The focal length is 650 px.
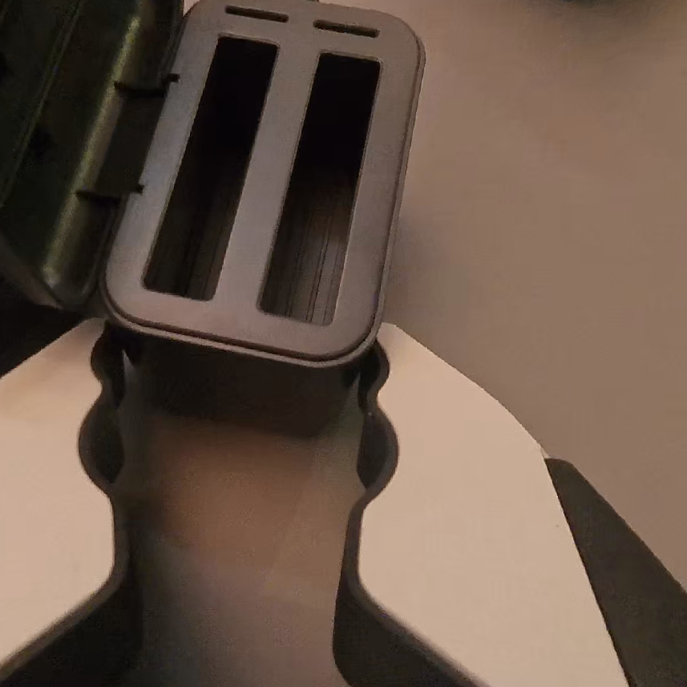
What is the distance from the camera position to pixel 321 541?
0.14 meters

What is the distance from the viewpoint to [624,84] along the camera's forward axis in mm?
200

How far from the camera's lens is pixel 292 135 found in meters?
0.12

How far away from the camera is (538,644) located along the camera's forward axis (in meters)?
0.07

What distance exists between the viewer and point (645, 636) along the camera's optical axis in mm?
72

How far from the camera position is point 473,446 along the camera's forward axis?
97 millimetres

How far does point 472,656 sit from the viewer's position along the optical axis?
6.6cm

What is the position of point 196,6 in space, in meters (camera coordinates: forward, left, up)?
(0.127, 0.030, 0.065)

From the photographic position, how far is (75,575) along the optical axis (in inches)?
2.65

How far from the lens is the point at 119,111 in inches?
4.51
